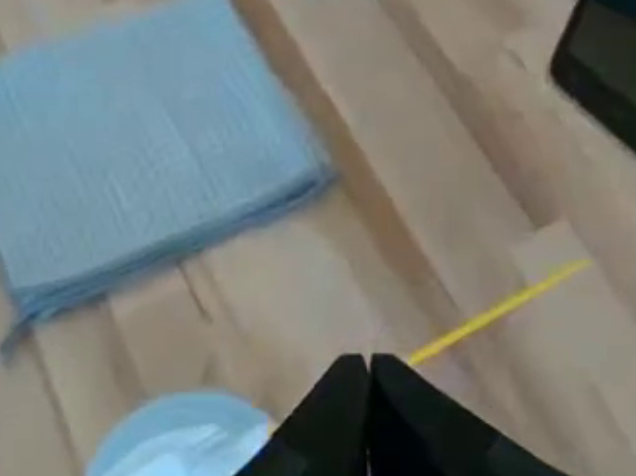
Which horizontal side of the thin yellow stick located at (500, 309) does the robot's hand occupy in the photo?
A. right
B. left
B.
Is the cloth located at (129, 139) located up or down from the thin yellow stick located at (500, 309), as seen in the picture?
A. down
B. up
B.
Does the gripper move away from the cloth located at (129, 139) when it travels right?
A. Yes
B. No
A.
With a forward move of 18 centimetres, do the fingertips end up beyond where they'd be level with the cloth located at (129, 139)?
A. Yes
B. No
B.
